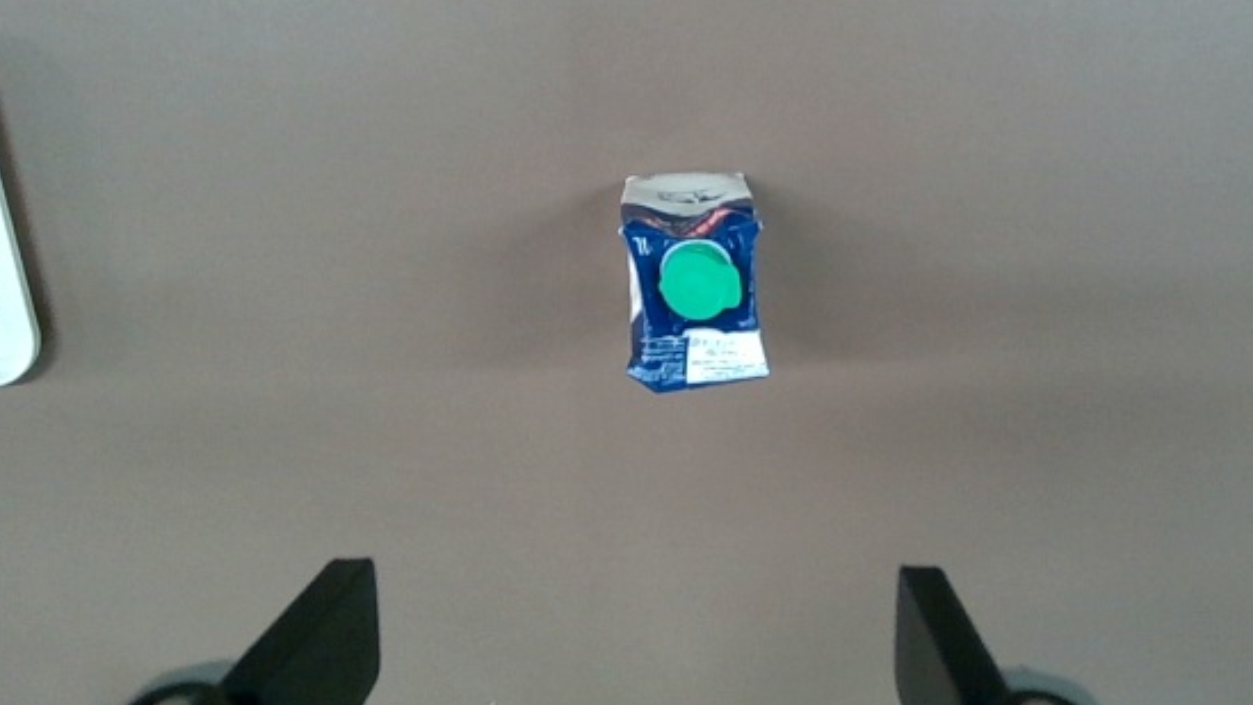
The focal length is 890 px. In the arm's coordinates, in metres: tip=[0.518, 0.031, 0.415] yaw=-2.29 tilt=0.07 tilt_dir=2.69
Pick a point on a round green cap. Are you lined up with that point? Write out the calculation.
Round green cap: at (701, 286)
Where the gripper would land: (664, 308)
Gap right in the picture ≈ 0.016 m
Gap up in the picture ≈ 0.011 m
Picture right, in the arm's axes = (cos(yaw), sin(yaw)) = (cos(-2.29), sin(-2.29)) = (-0.659, -0.752)
Picture up, in the arm's axes = (-sin(yaw), cos(yaw)) = (0.752, -0.659)
Move = gap right · picture right + gap up · picture up = 0.016 · (-0.659, -0.752) + 0.011 · (0.752, -0.659) = (-0.002, -0.019) m
Target = tip + move = (0.518, 0.031) + (-0.002, -0.019) = (0.516, 0.012) m
Length of the move = √((-0.002)² + (-0.019)²) = 0.019 m
Lined up (within 0.02 m)? 0.019 < 0.02, so yes
